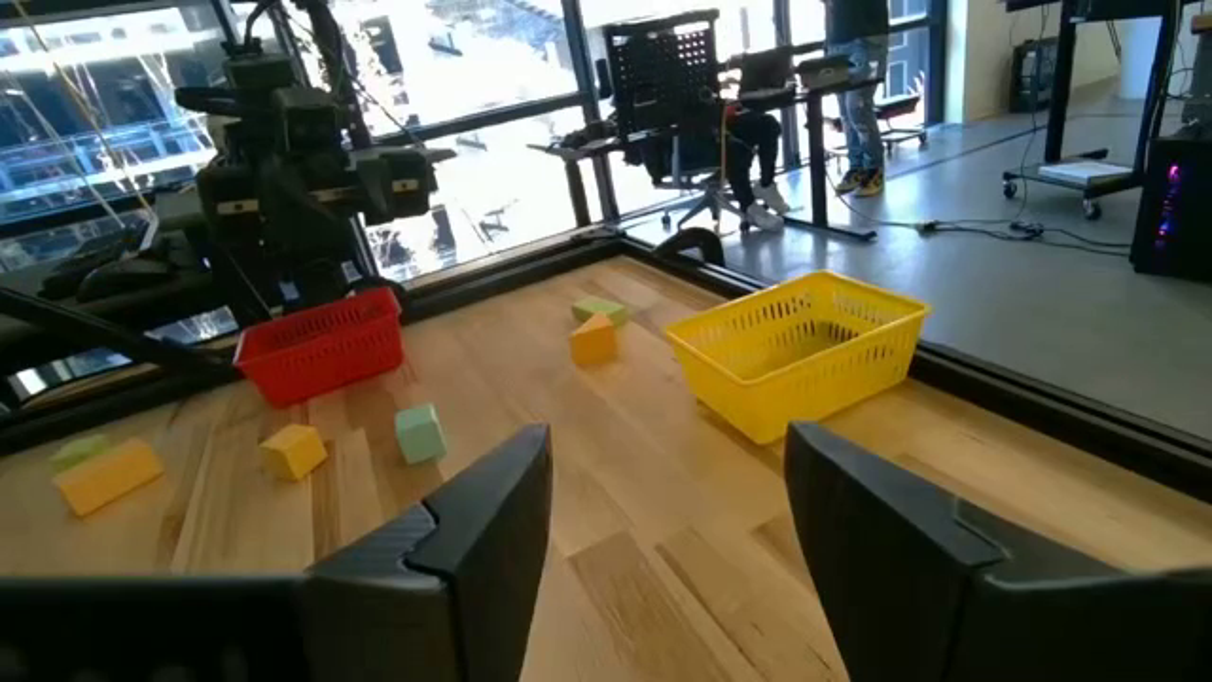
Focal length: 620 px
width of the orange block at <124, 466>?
1.4 in

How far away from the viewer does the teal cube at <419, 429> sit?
17.8 in

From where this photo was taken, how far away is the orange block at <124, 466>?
19.4 in

